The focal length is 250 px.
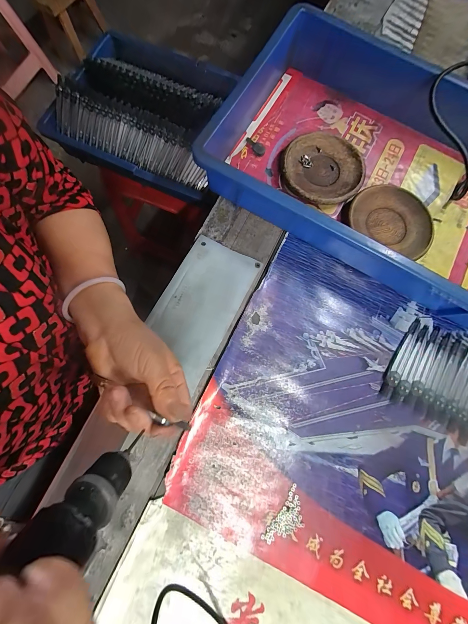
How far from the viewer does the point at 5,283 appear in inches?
7.31

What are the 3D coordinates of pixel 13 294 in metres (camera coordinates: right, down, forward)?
(-0.172, -0.015, 0.189)

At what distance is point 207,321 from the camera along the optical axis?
0.32m

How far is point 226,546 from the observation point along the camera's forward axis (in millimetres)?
298

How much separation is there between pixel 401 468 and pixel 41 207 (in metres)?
0.50

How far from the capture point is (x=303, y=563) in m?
0.30

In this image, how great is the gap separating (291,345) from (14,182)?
0.34 meters

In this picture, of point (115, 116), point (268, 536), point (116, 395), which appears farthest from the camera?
point (115, 116)

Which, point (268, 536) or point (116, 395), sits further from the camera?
point (268, 536)

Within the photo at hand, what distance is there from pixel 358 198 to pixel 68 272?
37.8 cm

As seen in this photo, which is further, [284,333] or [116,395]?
[284,333]

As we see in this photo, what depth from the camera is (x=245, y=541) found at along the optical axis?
30.1 centimetres

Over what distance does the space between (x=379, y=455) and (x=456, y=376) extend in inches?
5.53

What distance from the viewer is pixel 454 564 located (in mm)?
314

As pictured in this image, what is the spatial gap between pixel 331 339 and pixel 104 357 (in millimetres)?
267

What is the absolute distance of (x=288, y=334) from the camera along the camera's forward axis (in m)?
0.34

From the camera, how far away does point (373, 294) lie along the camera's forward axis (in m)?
0.35

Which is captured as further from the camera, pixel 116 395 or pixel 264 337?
pixel 264 337

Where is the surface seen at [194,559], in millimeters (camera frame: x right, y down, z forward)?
(-44, 262, 297)

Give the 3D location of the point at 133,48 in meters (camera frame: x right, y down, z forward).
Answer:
(-0.221, -0.583, 0.499)

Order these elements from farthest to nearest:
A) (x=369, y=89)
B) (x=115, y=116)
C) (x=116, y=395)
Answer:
(x=115, y=116) > (x=369, y=89) > (x=116, y=395)

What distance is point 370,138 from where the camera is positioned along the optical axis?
0.38 m

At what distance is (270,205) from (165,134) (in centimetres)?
30.1
